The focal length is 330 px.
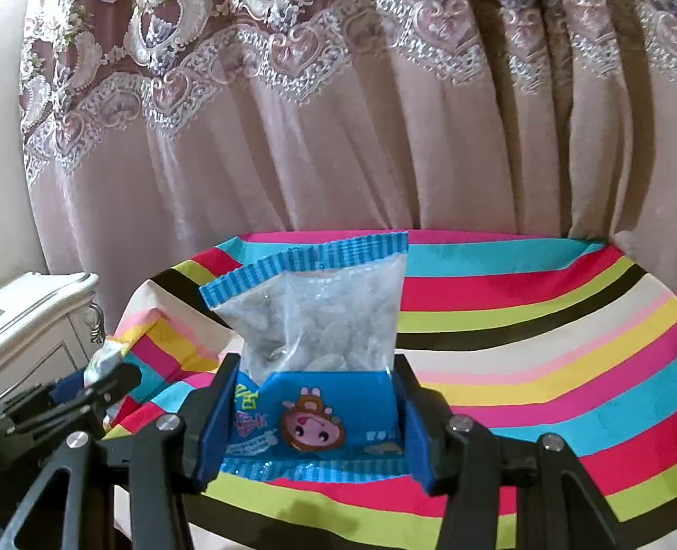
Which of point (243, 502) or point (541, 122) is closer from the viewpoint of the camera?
point (243, 502)

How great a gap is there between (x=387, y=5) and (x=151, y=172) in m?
0.614

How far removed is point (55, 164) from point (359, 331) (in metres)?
0.886

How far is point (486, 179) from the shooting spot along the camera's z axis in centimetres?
49.6

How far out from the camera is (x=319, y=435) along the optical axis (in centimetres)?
9.8

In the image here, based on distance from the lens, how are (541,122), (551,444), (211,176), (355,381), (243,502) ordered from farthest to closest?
(211,176) > (541,122) > (243,502) > (355,381) > (551,444)

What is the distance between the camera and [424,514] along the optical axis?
0.250m

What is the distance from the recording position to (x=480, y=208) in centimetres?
53.2

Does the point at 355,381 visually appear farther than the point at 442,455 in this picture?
Yes

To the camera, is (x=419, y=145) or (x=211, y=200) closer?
(x=419, y=145)

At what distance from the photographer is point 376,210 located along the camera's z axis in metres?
0.608

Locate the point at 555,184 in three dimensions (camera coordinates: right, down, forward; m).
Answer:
(0.376, -0.154, 0.447)

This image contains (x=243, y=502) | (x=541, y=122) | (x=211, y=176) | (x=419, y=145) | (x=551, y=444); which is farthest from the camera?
(x=211, y=176)

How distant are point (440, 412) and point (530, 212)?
540mm

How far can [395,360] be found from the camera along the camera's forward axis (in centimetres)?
11.2

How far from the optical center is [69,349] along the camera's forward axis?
439 millimetres

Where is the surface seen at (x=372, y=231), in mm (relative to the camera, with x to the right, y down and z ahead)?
(68, -87, 632)

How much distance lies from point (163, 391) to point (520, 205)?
688mm

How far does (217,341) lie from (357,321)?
20.89 inches

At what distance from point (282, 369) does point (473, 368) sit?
0.426m

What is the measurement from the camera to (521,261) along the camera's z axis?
1.733 ft

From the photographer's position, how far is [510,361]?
0.429 m

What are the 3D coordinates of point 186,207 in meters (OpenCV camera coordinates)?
(-0.342, -0.155, 0.663)
